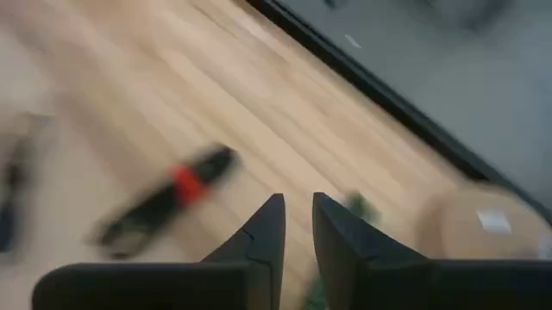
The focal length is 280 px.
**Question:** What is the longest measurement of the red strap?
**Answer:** 29 millimeters

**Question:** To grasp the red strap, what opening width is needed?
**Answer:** 18 millimeters

